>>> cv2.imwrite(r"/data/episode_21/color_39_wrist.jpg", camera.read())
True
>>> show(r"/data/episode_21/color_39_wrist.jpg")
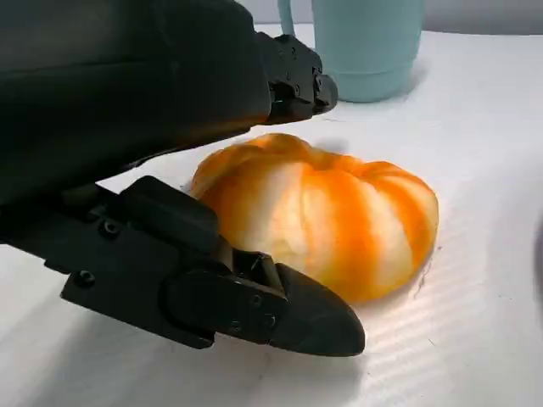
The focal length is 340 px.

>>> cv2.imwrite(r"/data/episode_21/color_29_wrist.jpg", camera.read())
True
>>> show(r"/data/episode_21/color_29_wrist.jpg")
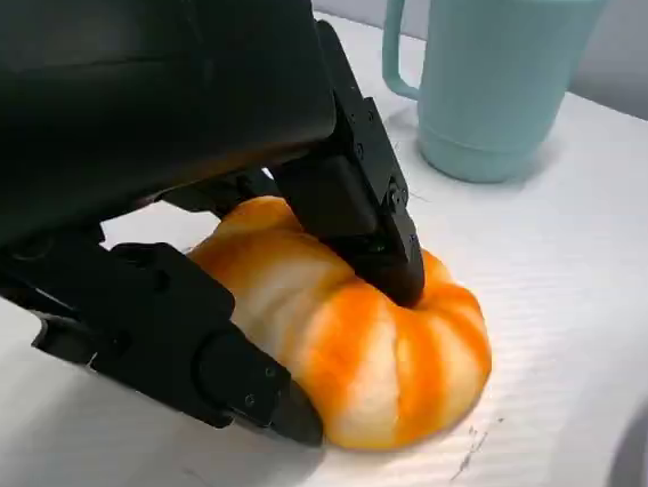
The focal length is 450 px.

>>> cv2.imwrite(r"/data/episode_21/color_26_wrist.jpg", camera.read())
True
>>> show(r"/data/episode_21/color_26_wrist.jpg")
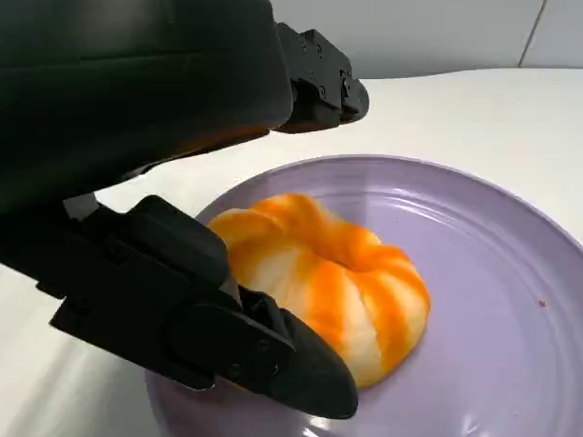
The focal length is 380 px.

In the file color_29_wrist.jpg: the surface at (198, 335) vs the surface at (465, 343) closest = surface at (198, 335)
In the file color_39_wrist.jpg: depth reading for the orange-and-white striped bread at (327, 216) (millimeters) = 117
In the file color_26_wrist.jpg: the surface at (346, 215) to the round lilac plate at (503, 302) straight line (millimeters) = 91
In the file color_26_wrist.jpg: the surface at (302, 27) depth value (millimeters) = 379
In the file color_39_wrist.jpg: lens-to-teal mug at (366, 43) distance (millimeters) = 215
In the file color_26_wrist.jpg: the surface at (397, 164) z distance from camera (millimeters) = 223
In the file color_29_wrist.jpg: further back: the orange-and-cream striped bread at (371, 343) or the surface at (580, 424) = surface at (580, 424)
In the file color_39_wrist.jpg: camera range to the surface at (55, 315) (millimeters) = 151
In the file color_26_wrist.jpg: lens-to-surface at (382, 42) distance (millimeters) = 380
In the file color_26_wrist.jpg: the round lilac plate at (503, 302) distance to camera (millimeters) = 173
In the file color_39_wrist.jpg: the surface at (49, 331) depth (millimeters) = 145
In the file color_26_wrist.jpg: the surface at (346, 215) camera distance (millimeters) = 218
